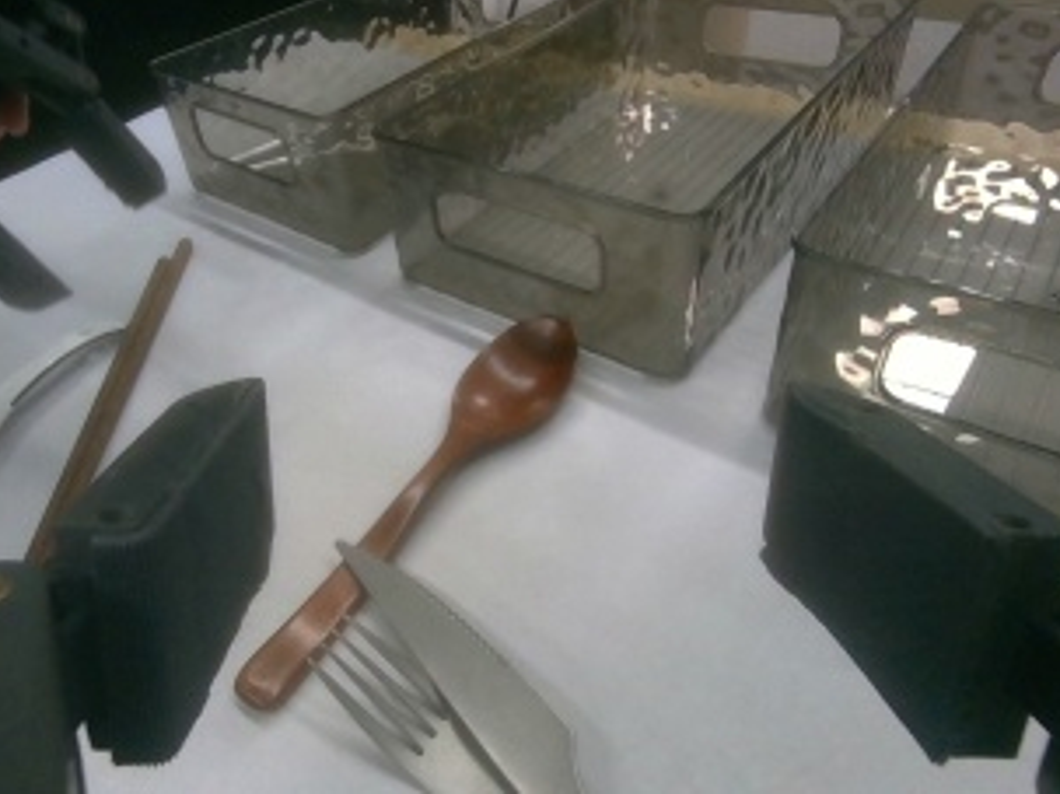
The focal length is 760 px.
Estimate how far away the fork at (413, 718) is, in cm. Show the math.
Physical span ≈ 2.0 cm
Edges: (383, 746), (438, 697)
Span in the image = √((438 − 383)² + (746 − 697)²) = 74 px
Distance from the camera = focal length × physical span / span in the image = 760 × 2.0 / 74 = 20.5 cm
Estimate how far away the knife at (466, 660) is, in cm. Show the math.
Physical span ≈ 1.7 cm
Edges: (438, 683), (487, 644)
Span in the image = √((487 − 438)² + (683 − 644)²) = 63 px
Distance from the camera = focal length × physical span / span in the image = 760 × 1.7 / 63 = 20.5 cm
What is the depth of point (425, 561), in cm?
25.4
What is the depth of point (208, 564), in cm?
7.5
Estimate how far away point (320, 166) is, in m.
0.368
